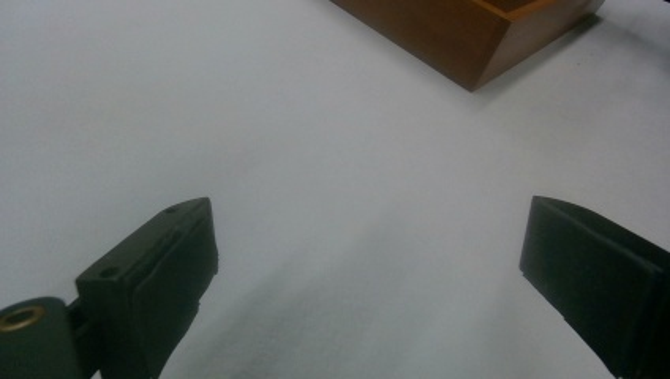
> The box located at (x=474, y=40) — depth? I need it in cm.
21.8 cm
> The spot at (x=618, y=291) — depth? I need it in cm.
6.4 cm
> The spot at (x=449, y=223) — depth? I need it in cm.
16.7 cm
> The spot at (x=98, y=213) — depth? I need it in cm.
14.1 cm
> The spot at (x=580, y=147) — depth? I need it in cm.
22.1 cm
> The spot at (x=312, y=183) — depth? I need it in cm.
16.8 cm
